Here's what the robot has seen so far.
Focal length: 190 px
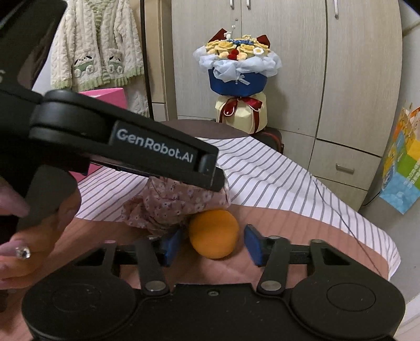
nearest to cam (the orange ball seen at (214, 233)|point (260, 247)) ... Point (260, 247)
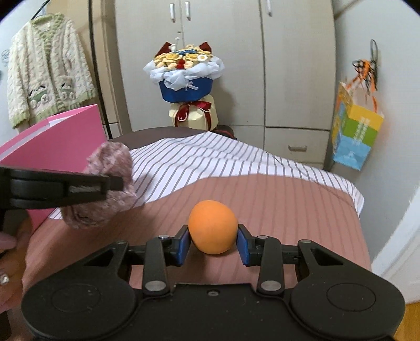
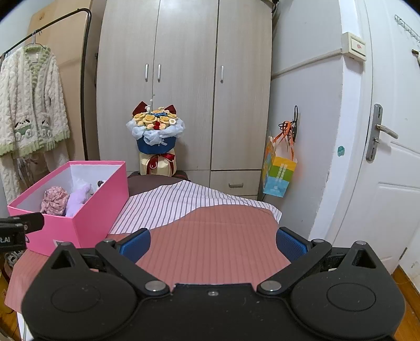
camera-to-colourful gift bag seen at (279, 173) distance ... 32.4 in
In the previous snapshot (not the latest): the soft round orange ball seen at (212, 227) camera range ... 4.8 in
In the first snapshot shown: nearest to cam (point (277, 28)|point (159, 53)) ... Point (277, 28)
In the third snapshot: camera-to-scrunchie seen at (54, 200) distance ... 13.9 in
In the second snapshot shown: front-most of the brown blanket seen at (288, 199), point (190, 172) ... The brown blanket seen at (288, 199)
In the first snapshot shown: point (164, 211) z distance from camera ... 5.9 in
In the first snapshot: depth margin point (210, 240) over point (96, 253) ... 2.6 in
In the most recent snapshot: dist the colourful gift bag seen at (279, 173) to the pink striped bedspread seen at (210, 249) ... 22.3 in
